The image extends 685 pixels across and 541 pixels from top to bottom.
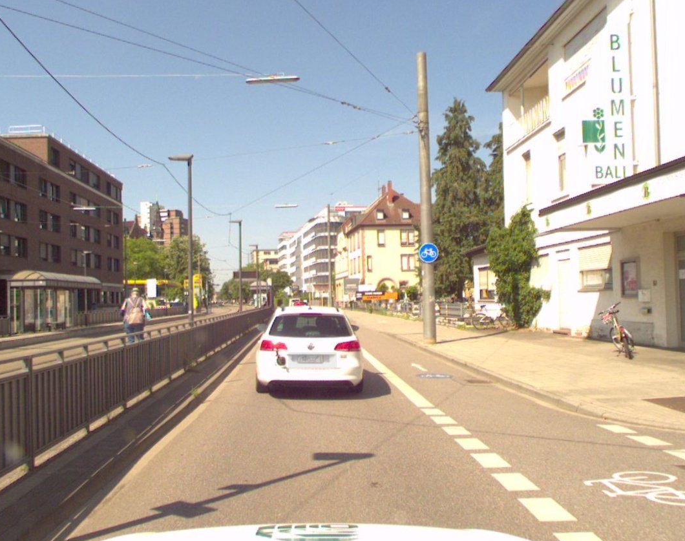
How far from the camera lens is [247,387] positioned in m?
11.1

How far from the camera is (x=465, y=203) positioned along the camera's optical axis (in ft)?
151

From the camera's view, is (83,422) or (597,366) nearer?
(83,422)

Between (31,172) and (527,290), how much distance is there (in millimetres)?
46005

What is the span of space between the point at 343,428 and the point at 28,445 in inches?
145

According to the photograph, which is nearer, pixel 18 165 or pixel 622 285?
pixel 622 285

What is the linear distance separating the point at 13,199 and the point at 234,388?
153 ft

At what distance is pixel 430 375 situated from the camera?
1313 cm

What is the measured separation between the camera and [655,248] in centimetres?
1611

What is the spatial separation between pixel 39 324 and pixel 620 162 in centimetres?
2756

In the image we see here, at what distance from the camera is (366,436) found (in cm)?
707

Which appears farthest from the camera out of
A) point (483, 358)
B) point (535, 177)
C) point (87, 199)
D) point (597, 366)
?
point (87, 199)

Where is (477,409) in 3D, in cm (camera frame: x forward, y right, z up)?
(915, 190, -198)

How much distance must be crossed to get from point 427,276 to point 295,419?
38.5 m

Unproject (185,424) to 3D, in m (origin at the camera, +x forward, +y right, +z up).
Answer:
(7.85, -2.04, -1.95)

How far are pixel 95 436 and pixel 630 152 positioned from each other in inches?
601

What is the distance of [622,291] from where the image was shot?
1743 cm

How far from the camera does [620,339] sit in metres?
15.0

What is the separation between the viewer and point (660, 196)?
11.7 meters

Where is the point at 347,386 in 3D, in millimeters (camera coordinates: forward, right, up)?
(9191, 34, -1694)

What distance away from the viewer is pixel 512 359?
49.4 feet

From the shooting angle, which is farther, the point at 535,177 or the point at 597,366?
the point at 535,177

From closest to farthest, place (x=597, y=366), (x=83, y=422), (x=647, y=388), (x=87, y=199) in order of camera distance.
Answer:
(x=83, y=422) < (x=647, y=388) < (x=597, y=366) < (x=87, y=199)
